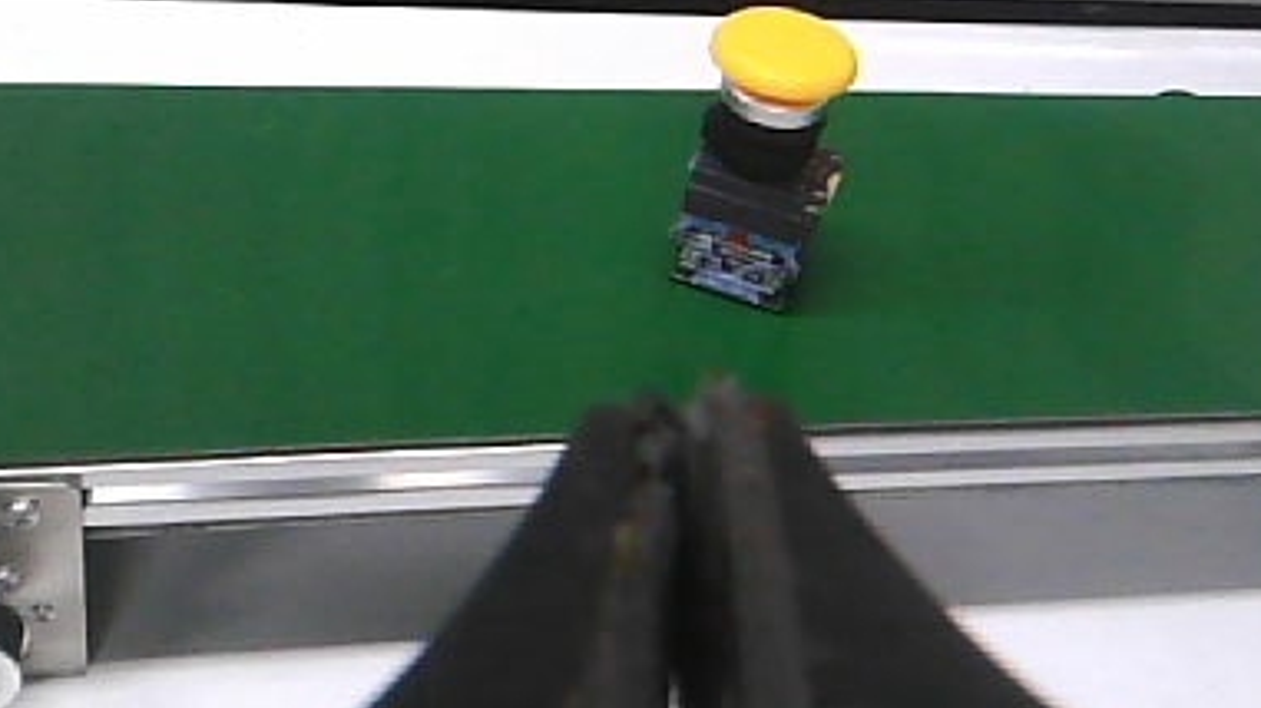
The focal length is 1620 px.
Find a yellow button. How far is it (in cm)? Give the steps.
Position in the image: (776, 51)
Endpoints: (717, 34), (852, 79)
Size in pixels = √((852 - 717)² + (79 - 34)²) = 142 px
True size ≈ 3.5 cm
Distance = focal length × true size / size in pixels = 1620 × 3.5 / 142 = 39.9 cm
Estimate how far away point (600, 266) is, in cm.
44.6
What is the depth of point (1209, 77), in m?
0.71
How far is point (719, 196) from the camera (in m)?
0.42
